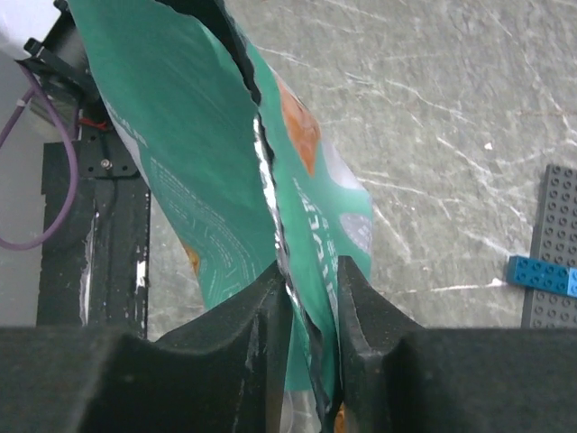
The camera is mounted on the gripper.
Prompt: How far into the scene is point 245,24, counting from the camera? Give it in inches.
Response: roughly 21 inches

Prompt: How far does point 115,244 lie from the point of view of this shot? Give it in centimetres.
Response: roughly 48 centimetres

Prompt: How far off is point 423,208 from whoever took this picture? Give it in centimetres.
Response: roughly 48 centimetres

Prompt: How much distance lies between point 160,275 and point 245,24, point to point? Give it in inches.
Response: roughly 14 inches

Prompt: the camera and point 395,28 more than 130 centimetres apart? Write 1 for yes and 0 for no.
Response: 0

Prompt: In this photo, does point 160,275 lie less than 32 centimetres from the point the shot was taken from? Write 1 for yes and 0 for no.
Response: 0

